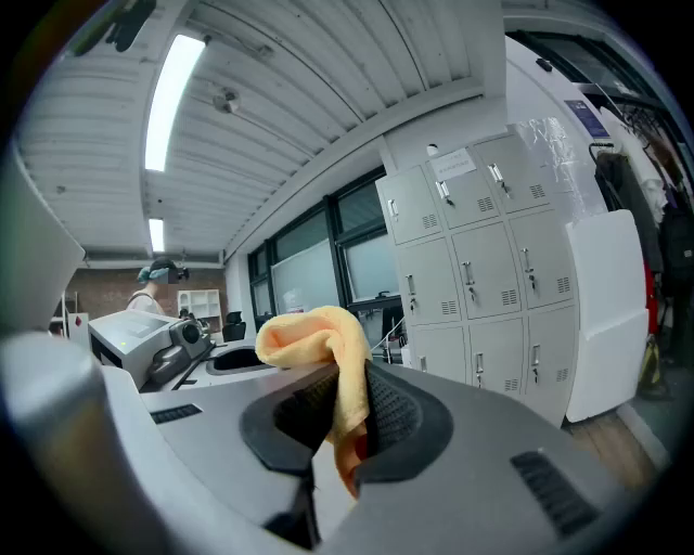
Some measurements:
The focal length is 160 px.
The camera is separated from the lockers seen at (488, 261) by 63.7 cm.
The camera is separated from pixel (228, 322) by 229.0 cm.
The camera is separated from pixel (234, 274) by 358.5 cm.
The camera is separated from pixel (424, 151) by 116.4 cm.
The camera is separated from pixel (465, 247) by 69.6 cm.
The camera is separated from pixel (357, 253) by 199.3 cm.
